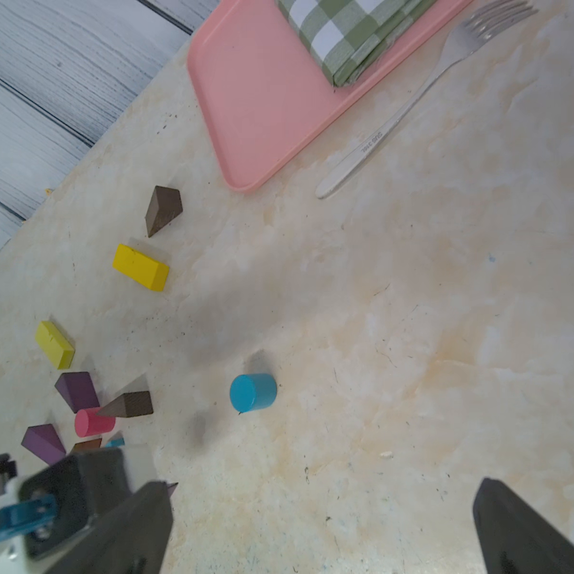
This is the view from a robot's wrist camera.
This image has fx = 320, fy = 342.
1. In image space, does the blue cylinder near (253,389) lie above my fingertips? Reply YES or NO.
YES
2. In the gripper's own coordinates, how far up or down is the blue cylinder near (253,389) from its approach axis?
8.7 cm down
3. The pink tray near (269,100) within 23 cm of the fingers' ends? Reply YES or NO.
NO
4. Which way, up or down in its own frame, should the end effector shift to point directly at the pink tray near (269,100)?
up
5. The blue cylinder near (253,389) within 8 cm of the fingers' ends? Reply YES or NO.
NO
